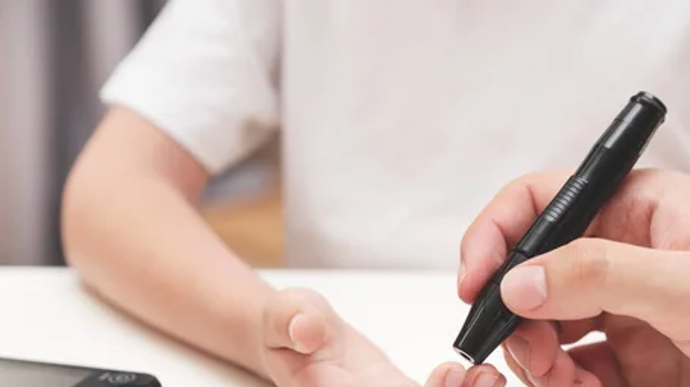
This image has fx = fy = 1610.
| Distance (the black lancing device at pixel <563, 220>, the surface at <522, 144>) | 23 centimetres |
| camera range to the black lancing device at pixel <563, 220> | 55 centimetres |
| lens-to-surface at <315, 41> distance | 79 centimetres |
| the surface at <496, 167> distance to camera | 78 centimetres |
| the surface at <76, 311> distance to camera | 68 centimetres |
